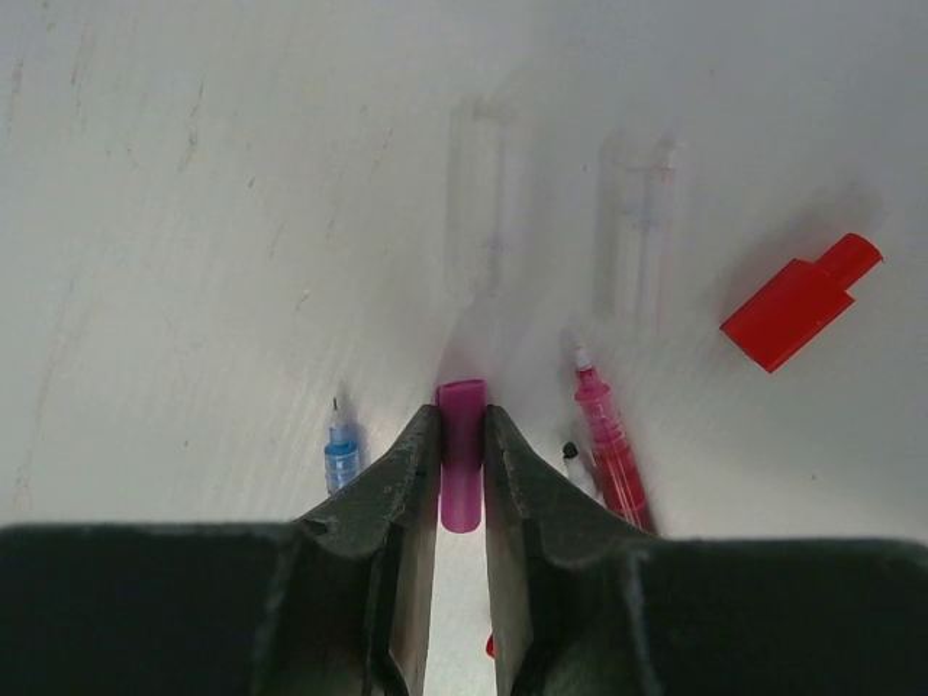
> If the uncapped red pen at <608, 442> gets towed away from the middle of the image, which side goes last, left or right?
Left.
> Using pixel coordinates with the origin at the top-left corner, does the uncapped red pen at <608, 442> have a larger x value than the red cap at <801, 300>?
No.
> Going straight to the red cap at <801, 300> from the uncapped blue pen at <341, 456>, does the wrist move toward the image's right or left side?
Right.
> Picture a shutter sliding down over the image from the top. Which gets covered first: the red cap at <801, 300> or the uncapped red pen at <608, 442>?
The red cap.
